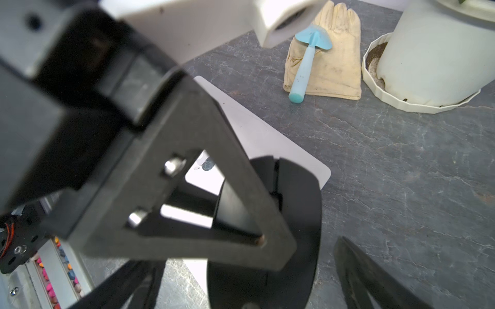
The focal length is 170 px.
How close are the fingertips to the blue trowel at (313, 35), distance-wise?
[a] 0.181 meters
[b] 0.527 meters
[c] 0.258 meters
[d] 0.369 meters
d
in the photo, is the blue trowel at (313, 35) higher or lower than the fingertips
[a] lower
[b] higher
b
